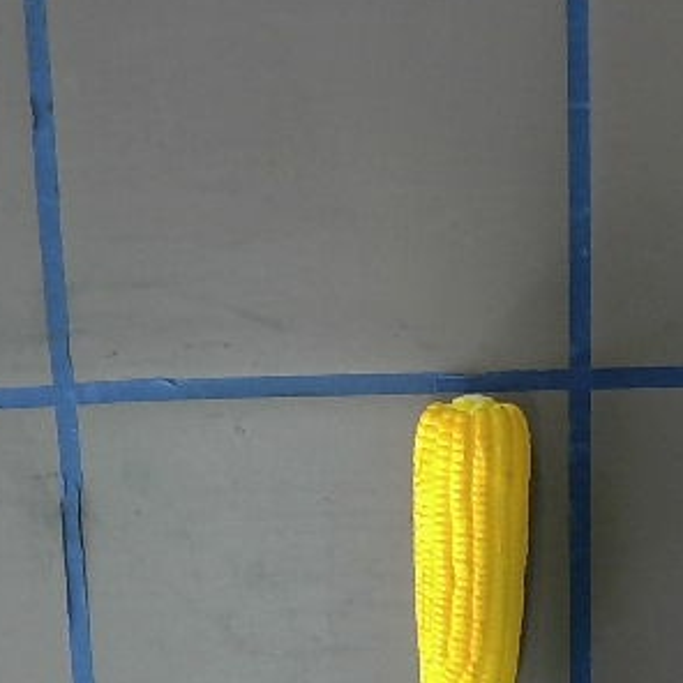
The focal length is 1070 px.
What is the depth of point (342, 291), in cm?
48.7
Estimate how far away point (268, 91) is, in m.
0.476
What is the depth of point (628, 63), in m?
0.466
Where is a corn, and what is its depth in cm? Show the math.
Position in the image: (471, 451)
Edge pixels: (416, 596), (522, 596)
Apparent size = 522 - 416 = 106 px
Actual size ≈ 4.6 cm
Distance from the camera = focal length × actual size / apparent size = 1070 × 4.6 / 106 = 46.4 cm
